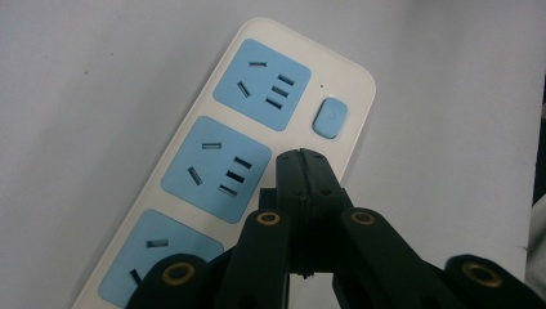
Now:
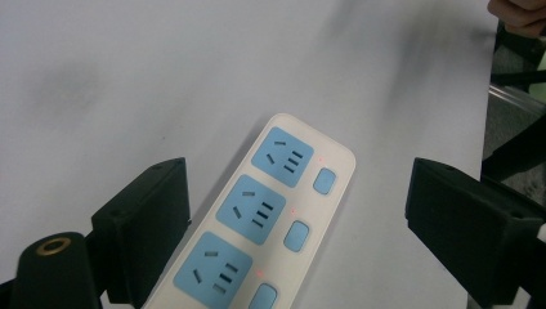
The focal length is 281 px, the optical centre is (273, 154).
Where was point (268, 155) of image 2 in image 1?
[240, 83]
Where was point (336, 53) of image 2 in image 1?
out of view
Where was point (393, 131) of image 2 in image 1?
[422, 46]
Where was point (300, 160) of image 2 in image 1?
[291, 88]
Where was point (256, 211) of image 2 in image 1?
[226, 172]
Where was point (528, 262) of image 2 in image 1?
on the gripper
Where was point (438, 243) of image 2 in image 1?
on the gripper
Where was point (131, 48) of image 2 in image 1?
out of view
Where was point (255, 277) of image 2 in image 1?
hidden
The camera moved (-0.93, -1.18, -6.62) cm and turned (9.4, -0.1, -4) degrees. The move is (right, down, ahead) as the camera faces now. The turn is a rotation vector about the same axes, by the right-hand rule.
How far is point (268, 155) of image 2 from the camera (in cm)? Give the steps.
Match in image 1: (240, 83)
Lens distortion: small
With the camera's turn undone = (240, 83) rotated by (-9.4, 0.1, 4) degrees = (245, 128)
Shift in y = 128 - 155 = -27 px
Pixels from centre = 128 - 154 = -26 px
Depth = (focal length × move down - pixels from centre × move ahead) / shift = (281 × (-1.18) - (-26) × (-6.62)) / (-27) = (-331.58 - 172.12) / (-27) = -503.7 / (-27) = 18.7 cm
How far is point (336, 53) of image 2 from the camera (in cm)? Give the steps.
Match in image 1: out of view, so can't triangulate
Estimated depth ≈ 26.9 cm
